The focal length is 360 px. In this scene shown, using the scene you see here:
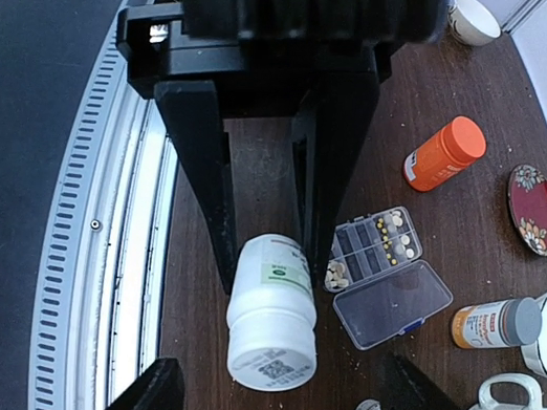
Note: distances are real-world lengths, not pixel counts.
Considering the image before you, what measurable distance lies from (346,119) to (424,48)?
55.5 centimetres

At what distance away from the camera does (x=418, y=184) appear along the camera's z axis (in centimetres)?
42.2

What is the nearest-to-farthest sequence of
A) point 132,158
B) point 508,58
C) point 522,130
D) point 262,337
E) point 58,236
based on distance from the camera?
point 262,337 → point 58,236 → point 132,158 → point 522,130 → point 508,58

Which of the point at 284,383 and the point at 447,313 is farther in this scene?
the point at 447,313

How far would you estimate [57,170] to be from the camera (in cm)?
33.1

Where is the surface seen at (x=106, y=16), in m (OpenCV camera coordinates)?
(-0.232, -0.257, 0.406)

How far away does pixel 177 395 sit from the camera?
8.7 centimetres

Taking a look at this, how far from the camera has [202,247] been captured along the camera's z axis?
0.349 meters

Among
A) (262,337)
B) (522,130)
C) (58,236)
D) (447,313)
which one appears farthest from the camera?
(522,130)

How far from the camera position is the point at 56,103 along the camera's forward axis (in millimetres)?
352

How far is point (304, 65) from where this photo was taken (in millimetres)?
103

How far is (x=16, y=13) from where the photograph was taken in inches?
14.64

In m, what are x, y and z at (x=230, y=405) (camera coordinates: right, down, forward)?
(-0.042, 0.194, 0.305)

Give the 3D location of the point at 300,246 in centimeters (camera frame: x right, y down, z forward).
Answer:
(1.0, 1.5, 13.0)

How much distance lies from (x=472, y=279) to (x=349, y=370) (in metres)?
0.211

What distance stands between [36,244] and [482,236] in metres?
0.552

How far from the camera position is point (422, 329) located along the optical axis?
378 millimetres

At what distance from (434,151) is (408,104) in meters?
0.139

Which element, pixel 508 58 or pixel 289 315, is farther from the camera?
pixel 508 58

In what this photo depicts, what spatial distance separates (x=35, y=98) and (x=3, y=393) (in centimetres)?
33.0

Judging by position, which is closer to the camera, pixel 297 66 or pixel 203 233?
pixel 297 66

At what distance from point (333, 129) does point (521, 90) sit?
737 mm

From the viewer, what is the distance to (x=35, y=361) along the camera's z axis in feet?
0.879
